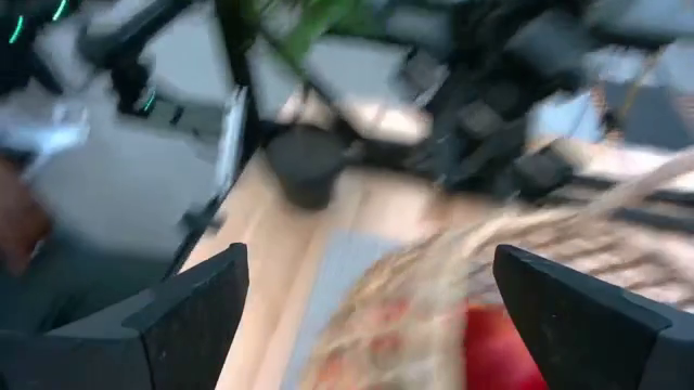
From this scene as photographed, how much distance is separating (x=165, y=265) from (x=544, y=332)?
48.5 cm

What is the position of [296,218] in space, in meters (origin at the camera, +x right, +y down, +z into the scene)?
(-0.070, 0.031, 0.512)

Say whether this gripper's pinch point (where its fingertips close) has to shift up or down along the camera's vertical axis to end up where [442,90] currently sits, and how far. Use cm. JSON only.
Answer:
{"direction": "up", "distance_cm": 11.0}

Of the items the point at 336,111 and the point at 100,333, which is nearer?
the point at 100,333

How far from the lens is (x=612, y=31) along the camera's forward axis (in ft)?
2.060

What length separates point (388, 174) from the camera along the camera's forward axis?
1.861 feet

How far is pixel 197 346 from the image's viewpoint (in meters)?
0.074

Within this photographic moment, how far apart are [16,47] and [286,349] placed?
53.9cm

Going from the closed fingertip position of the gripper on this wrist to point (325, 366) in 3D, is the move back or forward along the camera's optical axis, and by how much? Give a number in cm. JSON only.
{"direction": "forward", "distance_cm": 13.5}

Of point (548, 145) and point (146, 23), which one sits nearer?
point (548, 145)

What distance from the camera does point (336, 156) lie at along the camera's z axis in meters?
0.461

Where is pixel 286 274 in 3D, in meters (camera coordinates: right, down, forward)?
(-0.075, 0.101, 0.455)

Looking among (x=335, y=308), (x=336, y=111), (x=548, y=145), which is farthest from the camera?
(x=336, y=111)

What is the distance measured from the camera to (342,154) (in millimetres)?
467

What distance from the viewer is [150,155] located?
1.987 ft

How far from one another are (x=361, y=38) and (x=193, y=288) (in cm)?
77.8

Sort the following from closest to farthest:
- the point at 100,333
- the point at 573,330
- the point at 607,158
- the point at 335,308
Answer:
the point at 100,333, the point at 573,330, the point at 335,308, the point at 607,158

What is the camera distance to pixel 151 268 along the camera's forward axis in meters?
0.473

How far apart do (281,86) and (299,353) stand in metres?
0.379

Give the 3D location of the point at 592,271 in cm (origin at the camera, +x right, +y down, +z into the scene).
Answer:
(22.1, 6.6, 30.8)

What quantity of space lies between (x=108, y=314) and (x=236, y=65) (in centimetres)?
47.9

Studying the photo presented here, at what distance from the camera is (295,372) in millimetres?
380

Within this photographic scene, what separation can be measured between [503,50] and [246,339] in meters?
0.389

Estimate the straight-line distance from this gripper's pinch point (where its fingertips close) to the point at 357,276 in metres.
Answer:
0.354

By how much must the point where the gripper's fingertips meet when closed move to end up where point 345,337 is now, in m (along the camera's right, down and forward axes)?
(-0.010, 0.079, 0.134)

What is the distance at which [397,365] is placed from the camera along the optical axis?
0.610ft
